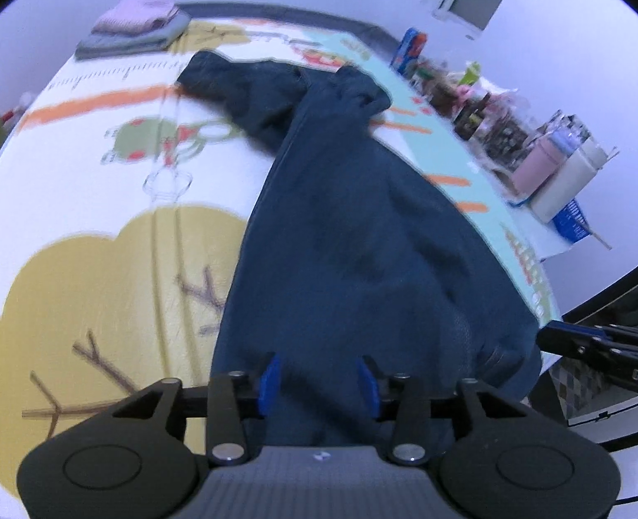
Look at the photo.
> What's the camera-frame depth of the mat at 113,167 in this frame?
Around 29.9 cm.
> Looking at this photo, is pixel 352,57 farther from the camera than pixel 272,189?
Yes.
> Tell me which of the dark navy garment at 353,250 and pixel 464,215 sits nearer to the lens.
The dark navy garment at 353,250.
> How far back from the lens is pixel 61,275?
Around 21.9 cm.
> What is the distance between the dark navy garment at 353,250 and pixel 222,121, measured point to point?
Around 26.7 cm.
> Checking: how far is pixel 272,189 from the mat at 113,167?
Around 19.9 cm.
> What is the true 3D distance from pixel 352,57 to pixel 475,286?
Around 74.0 cm.
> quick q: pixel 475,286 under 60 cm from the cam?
Yes.
